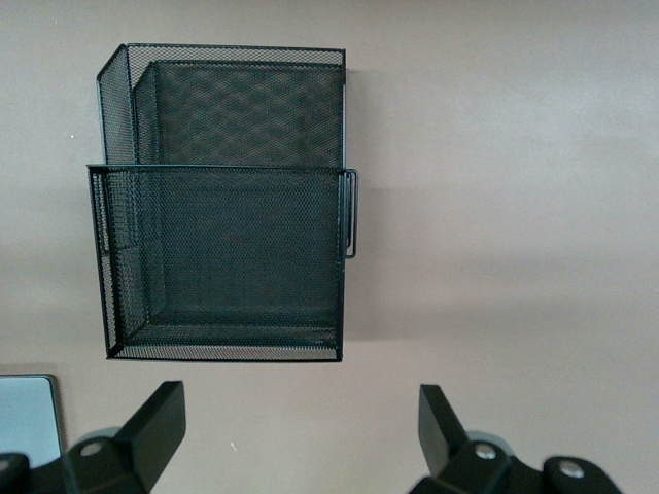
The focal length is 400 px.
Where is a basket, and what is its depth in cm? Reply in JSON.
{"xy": [224, 189], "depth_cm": 52.5}
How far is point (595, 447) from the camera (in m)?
0.610
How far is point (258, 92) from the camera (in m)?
0.510
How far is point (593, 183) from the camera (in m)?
0.539
